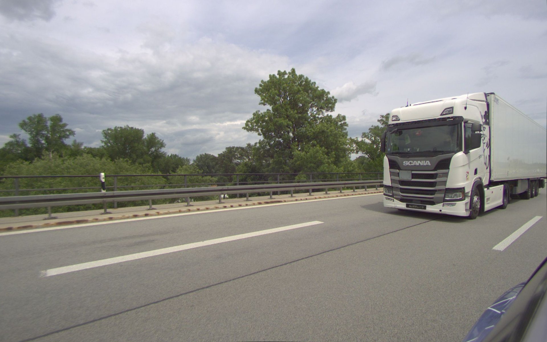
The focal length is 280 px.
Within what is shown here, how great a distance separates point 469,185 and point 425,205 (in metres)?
1.28

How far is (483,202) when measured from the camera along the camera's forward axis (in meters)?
9.14

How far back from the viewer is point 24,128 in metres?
79.6

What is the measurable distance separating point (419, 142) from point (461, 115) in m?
2.20

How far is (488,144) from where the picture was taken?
9.19 m

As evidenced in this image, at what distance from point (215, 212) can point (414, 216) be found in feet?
20.2

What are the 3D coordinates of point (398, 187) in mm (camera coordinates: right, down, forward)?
(4244, 622, 9318)

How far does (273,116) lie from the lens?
114 ft

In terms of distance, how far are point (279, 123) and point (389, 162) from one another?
72.4 feet

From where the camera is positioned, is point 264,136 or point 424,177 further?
point 264,136

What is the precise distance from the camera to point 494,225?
7325 millimetres

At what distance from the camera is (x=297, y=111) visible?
1416 inches

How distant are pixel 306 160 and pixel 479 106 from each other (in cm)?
2259

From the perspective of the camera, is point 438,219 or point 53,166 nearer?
point 438,219

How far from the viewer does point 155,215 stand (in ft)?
27.0

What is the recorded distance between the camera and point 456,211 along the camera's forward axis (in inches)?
316

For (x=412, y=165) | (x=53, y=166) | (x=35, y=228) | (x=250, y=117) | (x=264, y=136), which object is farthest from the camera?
(x=250, y=117)

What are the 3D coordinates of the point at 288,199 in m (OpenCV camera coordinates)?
(0.81, 1.34, 12.35)

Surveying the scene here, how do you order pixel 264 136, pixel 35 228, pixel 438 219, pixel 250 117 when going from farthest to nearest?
pixel 250 117, pixel 264 136, pixel 438 219, pixel 35 228

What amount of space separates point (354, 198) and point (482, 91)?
6334 millimetres

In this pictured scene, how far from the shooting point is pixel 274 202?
11661mm

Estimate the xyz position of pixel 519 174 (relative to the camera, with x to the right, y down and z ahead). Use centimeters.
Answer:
(1046, 26, 1185)
